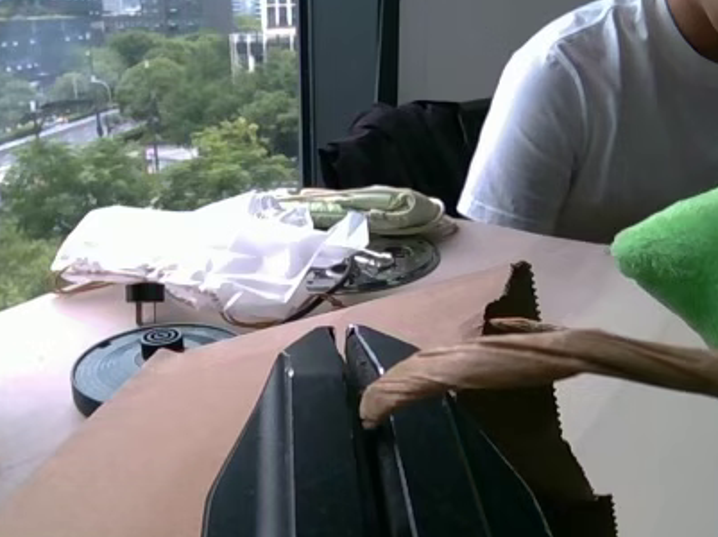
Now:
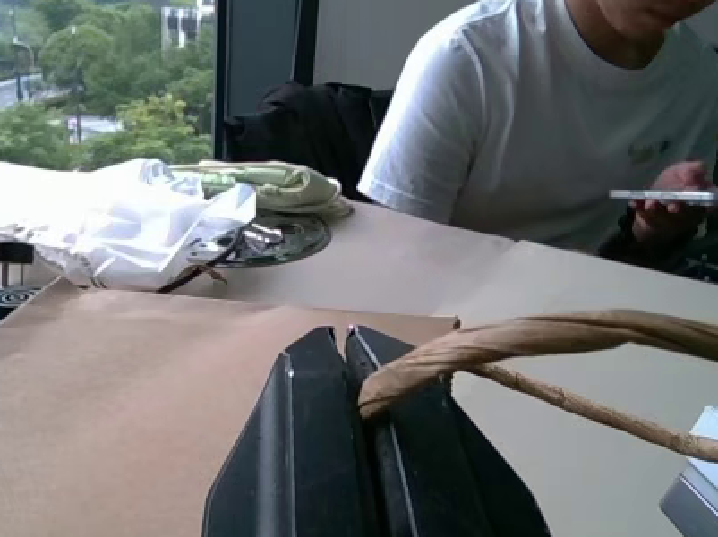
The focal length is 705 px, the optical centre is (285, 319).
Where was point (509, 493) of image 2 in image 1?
on the gripper
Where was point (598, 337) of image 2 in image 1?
on the gripper
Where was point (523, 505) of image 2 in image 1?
on the gripper
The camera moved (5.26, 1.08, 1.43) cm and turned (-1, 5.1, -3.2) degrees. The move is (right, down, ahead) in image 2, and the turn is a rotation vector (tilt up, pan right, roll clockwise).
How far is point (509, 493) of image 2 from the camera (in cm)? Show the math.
In image 1: it moves with the camera, so can't triangulate
Depth ≈ 6.6 cm
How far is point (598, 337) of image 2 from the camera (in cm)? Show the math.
In image 1: it moves with the camera, so can't triangulate
Depth ≈ 7.1 cm
